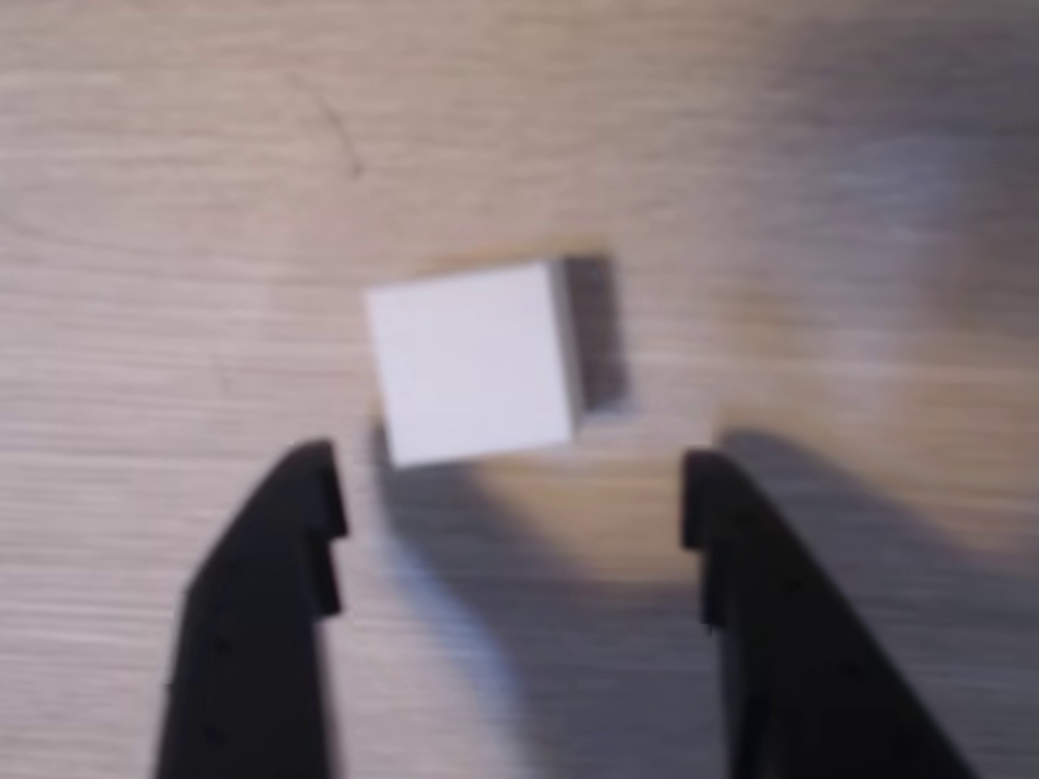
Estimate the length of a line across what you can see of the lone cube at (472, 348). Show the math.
Actual size ≈ 3.3 cm
Edge pixels: (462, 274), (488, 455)
Apparent size = √((488 - 462)² + (455 - 274)²) = 183 px
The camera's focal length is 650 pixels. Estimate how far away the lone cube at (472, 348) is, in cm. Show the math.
Distance = focal length · actual size / apparent size = 650 · 3.3 / 183 = 11.7 cm
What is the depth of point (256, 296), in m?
0.14
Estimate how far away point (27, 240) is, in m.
0.14
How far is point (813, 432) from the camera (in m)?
0.14
